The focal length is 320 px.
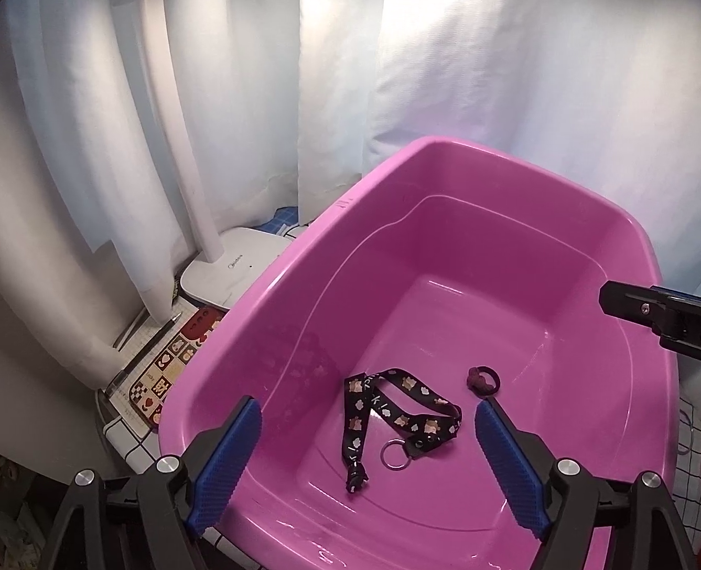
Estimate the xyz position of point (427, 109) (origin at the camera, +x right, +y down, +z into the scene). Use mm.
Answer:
(70, -168, 268)

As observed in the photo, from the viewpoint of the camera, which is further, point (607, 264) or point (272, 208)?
point (272, 208)

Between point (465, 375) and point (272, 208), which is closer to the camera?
point (465, 375)

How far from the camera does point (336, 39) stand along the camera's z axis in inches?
10.56

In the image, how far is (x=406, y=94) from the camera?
258 mm

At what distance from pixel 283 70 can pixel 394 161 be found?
255 millimetres

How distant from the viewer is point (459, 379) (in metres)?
0.314

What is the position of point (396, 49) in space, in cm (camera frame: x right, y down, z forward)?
(3.6, -20.8, 22.6)

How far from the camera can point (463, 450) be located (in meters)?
0.265

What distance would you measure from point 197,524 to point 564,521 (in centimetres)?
8.7

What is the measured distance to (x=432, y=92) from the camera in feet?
0.823

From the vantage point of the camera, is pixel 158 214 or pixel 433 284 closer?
pixel 158 214

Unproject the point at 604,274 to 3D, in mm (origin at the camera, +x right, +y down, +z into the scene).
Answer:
(260, -17, 257)

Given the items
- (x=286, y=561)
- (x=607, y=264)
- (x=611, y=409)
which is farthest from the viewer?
(x=607, y=264)

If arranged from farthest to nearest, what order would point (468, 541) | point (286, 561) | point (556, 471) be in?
1. point (468, 541)
2. point (286, 561)
3. point (556, 471)

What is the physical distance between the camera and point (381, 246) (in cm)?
27.7

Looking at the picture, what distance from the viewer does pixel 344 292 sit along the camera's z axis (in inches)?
9.52

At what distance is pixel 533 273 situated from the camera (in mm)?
324

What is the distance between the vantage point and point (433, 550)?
0.204 m

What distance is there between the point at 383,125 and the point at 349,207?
138 millimetres

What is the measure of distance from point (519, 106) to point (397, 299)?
254 millimetres

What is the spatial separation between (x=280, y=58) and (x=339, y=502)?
20.20 inches

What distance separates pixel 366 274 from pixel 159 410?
267 mm
